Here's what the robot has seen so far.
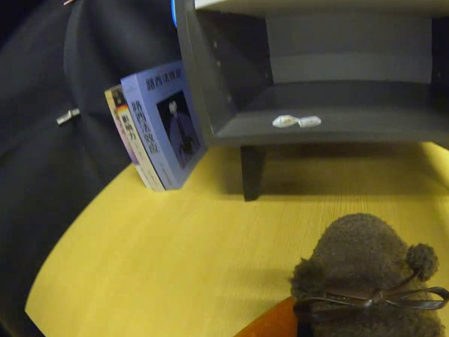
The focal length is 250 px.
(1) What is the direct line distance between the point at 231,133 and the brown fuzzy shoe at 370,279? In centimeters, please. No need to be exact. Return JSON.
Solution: {"estimate_cm": 24}
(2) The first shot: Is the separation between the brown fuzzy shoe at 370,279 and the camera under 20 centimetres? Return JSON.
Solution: {"estimate": true}
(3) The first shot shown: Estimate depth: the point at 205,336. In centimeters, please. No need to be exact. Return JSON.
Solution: {"estimate_cm": 20}
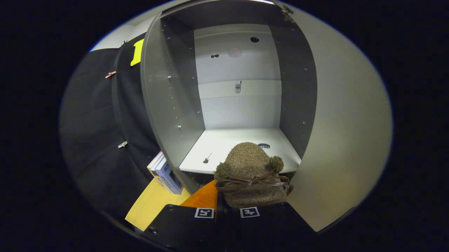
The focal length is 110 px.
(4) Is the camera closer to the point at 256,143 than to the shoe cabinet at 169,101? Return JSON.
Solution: {"estimate": false}
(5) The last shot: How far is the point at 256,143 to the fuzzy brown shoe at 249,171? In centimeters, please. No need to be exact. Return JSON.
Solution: {"estimate_cm": 27}
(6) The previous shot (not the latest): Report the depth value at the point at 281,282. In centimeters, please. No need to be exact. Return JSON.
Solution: {"estimate_cm": 23}
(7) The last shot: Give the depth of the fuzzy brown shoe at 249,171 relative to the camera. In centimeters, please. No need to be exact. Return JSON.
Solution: {"estimate_cm": 12}
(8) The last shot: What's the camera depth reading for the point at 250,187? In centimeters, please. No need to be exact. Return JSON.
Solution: {"estimate_cm": 10}
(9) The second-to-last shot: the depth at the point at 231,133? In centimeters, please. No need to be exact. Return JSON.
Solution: {"estimate_cm": 29}
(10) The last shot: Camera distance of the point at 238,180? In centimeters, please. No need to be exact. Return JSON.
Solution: {"estimate_cm": 11}
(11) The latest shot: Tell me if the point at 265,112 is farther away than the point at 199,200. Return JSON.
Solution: {"estimate": true}
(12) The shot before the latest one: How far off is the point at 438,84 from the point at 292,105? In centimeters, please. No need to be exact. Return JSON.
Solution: {"estimate_cm": 29}
